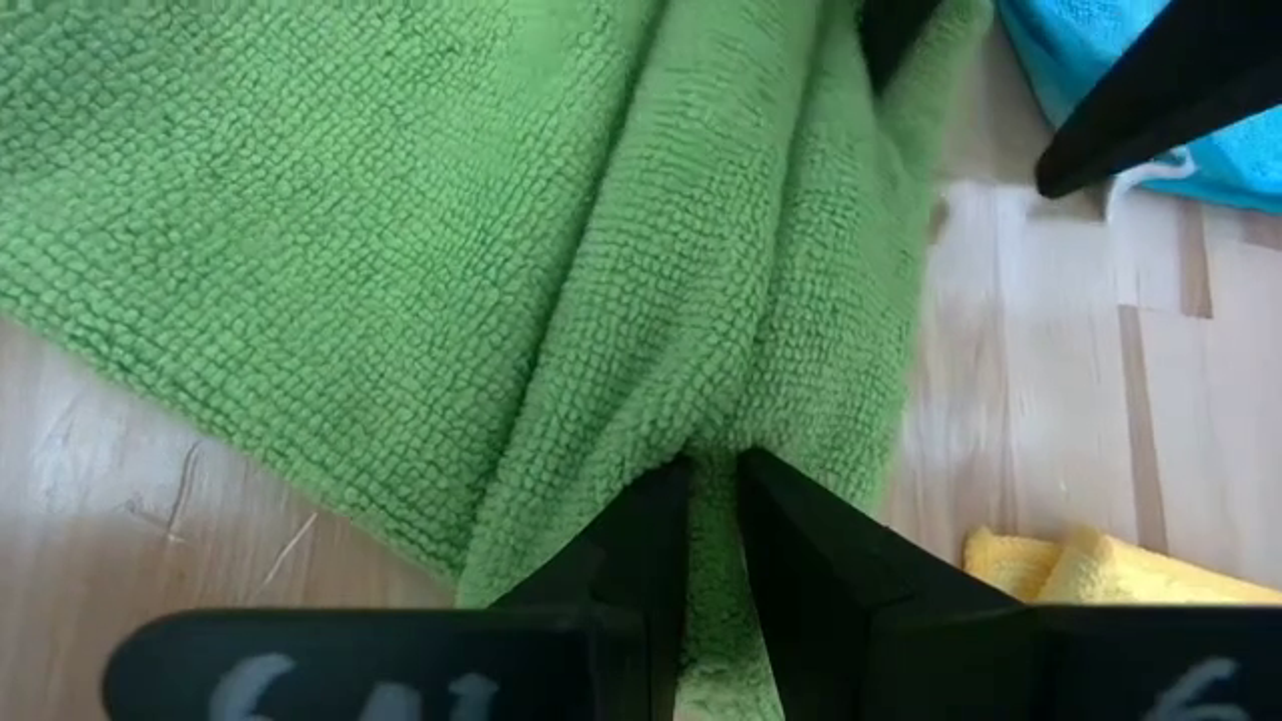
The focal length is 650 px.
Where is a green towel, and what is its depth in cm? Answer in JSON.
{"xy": [706, 409], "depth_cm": 9.9}
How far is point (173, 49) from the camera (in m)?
0.100
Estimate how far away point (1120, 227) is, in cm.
15.0
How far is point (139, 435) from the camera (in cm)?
9.9
